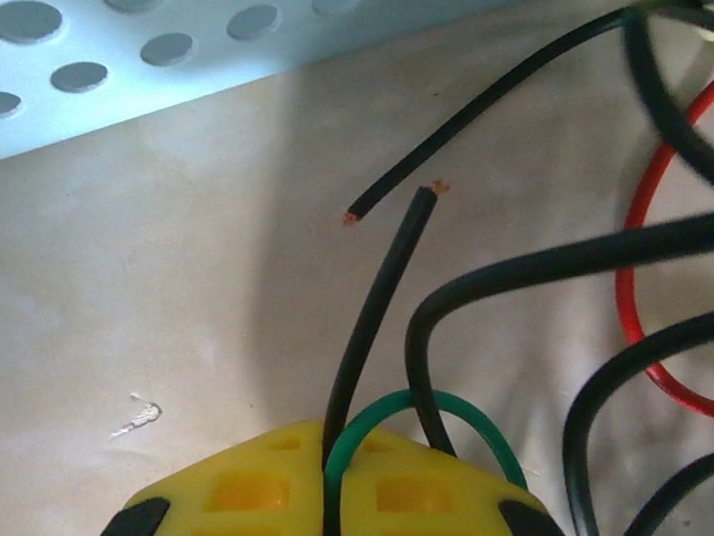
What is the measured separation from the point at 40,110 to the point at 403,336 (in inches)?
3.05

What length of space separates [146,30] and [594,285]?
9.4cm

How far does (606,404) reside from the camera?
0.10 metres

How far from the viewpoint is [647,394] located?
4.01 inches

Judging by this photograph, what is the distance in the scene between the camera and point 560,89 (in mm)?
110

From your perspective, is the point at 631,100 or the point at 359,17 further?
the point at 631,100

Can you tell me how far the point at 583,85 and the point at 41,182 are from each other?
0.12 metres

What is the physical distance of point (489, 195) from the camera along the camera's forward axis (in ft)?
0.35

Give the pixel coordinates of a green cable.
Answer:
(444, 404)

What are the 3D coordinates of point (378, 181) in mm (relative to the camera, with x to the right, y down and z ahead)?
(4, -18, 103)

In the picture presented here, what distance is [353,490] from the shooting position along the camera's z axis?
6.7cm

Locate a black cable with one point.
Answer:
(376, 309)

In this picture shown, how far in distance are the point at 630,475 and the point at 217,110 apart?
0.358 ft

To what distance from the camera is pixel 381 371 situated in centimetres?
9.8

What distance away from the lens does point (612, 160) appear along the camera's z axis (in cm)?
10.9

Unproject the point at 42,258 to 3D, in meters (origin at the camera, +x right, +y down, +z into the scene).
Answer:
(-0.062, -0.002, 0.096)

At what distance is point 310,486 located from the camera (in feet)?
0.22
